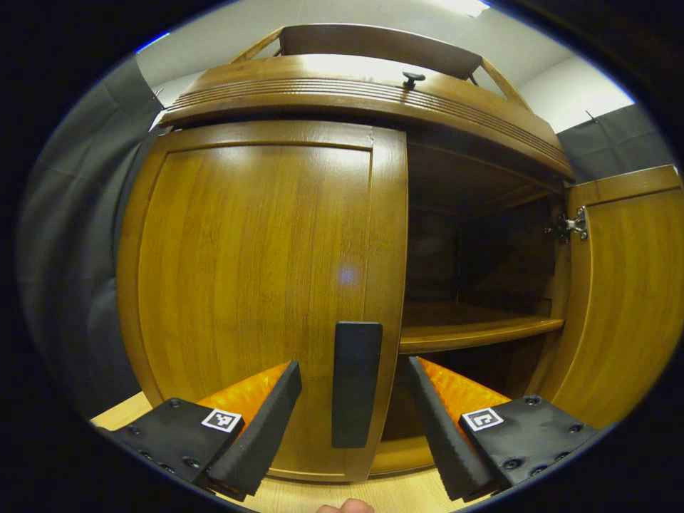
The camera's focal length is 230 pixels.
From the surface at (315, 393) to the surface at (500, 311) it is 37.3 cm.
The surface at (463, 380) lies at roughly 9.9 cm from the camera.
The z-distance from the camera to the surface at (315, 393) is 17.0 cm.
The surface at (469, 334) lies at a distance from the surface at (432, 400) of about 15.0 cm.
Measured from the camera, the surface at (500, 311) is 34.8 cm away.
